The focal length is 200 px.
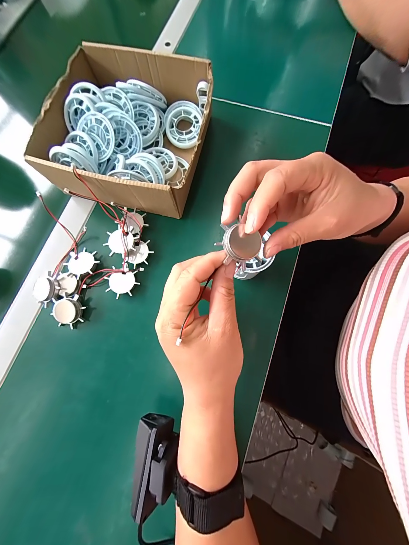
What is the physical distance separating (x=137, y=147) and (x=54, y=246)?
0.180 metres

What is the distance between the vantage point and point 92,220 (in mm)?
294

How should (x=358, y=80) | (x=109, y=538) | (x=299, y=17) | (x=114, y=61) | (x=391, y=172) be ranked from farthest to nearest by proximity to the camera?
1. (x=391, y=172)
2. (x=358, y=80)
3. (x=299, y=17)
4. (x=114, y=61)
5. (x=109, y=538)

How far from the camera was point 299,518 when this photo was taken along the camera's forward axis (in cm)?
76.4

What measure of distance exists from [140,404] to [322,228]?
10.67 inches

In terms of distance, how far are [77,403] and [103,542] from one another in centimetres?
13.4

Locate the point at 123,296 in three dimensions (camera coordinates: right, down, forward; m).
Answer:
(-0.105, 0.031, 0.258)

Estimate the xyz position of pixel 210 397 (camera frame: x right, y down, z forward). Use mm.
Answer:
(4, 96, 155)

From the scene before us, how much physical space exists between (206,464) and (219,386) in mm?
58

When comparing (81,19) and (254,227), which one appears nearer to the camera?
(254,227)

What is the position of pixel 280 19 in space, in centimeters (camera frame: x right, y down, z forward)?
(16.9, -56.8, 45.8)

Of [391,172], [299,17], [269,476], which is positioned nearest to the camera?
[299,17]

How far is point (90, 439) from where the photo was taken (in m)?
0.229

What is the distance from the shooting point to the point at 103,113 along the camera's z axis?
0.268m

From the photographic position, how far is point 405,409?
152mm

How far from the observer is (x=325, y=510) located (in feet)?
2.469

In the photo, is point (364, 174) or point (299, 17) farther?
point (364, 174)

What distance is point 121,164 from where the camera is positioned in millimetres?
266

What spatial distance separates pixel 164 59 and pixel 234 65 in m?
0.449

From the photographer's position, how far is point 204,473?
15.2 cm

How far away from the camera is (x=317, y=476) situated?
2.602ft

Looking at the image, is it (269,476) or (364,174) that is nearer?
(364,174)

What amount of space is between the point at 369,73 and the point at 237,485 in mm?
858
